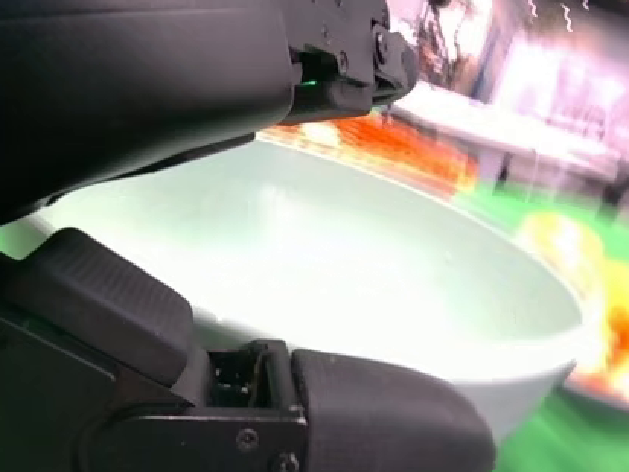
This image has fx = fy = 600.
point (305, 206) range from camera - 27 centimetres
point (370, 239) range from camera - 27 centimetres
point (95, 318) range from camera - 7 centimetres
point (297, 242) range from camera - 27 centimetres
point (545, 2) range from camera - 347 centimetres
